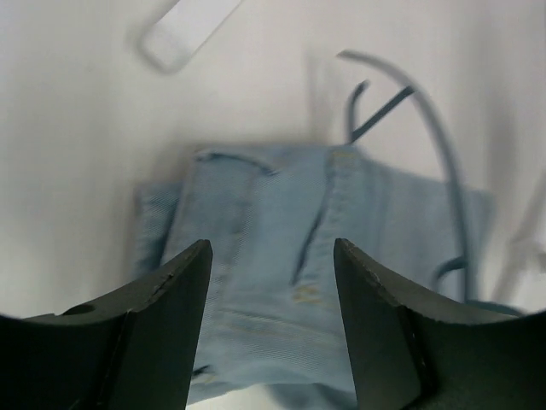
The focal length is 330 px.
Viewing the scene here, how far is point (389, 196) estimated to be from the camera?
360 mm

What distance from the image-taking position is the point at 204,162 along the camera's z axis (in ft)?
0.773

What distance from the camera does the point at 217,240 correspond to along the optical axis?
0.770 feet

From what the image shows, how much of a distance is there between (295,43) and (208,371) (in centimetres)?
28.0

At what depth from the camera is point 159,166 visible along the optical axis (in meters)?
0.235

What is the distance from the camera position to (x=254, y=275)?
0.248 metres

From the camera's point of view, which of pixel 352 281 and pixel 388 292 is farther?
pixel 352 281

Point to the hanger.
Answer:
(452, 172)

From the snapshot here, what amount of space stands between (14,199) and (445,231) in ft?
1.428

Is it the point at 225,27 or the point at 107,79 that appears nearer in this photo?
the point at 107,79

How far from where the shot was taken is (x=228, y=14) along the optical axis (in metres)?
0.257

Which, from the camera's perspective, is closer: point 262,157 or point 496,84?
point 262,157

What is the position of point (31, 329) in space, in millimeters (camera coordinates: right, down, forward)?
(-32, 17, 43)

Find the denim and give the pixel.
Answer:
(281, 213)

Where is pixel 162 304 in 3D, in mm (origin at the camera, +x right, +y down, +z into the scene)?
(-29, 27, 89)

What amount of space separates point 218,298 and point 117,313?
0.539ft

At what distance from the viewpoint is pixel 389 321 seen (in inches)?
3.16

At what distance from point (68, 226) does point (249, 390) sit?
0.592 ft

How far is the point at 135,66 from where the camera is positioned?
230 mm
